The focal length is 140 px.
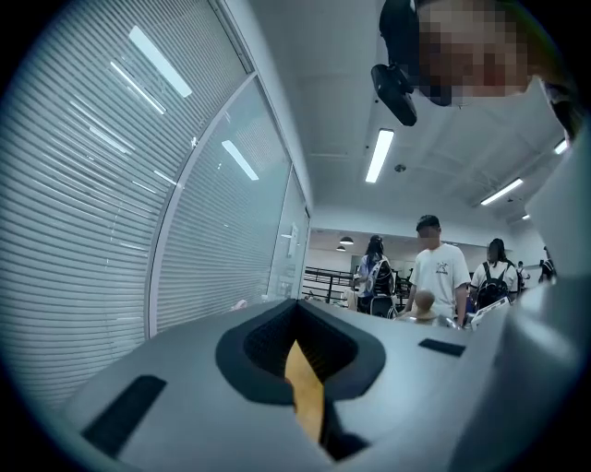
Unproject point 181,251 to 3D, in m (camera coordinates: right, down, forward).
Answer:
(-0.466, 0.068, 0.472)

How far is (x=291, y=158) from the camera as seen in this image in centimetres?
156.4

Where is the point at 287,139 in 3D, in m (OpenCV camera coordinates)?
(-0.093, -1.078, 1.395)

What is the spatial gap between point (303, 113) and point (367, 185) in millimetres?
2793

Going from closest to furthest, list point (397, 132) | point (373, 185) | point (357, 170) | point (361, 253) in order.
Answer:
point (397, 132), point (357, 170), point (373, 185), point (361, 253)

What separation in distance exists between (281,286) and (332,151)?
2932 millimetres

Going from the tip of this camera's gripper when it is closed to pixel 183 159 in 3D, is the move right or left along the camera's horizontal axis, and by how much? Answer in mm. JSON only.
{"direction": "left", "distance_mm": 445}

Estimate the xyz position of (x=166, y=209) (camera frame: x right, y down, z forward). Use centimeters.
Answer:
(-46.9, -9.0, 39.4)

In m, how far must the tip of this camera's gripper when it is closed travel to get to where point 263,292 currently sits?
1.309

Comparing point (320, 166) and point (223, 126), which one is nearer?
point (223, 126)

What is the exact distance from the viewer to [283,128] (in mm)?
1208

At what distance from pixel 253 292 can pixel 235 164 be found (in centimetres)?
96.3

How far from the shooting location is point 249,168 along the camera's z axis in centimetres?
85.9

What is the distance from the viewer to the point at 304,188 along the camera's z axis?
95.89 inches

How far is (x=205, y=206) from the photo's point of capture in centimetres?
57.3

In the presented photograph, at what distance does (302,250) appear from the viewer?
2.998 meters

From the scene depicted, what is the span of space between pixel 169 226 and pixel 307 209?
2719mm

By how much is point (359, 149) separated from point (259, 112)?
2.566m

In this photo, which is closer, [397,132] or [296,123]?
[296,123]

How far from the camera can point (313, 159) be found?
3060 mm

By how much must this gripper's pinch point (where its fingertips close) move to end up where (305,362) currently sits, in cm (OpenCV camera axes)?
(3.0, 47.1, 33.7)

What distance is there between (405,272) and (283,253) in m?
5.941

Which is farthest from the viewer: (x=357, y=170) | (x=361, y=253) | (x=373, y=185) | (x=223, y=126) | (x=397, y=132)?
(x=361, y=253)

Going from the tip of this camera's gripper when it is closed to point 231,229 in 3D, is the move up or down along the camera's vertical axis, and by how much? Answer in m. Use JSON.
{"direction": "up", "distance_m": 0.085}

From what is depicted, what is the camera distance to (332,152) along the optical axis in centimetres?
281.7

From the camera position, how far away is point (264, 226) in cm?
117.6

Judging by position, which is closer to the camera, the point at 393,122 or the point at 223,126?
the point at 223,126
